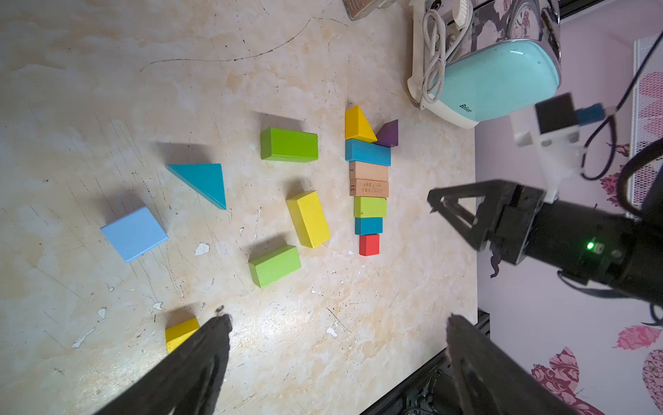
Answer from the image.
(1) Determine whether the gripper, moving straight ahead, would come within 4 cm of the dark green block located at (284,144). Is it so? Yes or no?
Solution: no
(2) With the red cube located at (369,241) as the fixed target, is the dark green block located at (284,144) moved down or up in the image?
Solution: down
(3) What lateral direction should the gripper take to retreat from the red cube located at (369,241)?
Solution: left
